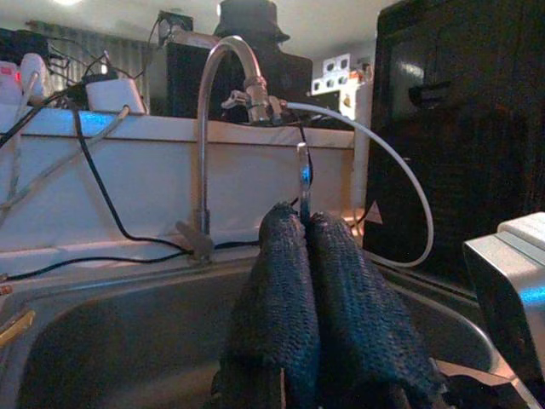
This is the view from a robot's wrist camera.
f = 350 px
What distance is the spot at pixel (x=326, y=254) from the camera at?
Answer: About 7.5 cm.
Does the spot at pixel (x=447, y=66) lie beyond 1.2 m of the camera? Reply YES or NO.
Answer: NO
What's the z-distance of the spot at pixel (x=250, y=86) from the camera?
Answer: Around 37.9 cm.
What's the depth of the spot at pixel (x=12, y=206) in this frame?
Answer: The depth is 46.5 cm.
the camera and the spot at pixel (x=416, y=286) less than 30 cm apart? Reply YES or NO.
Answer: NO
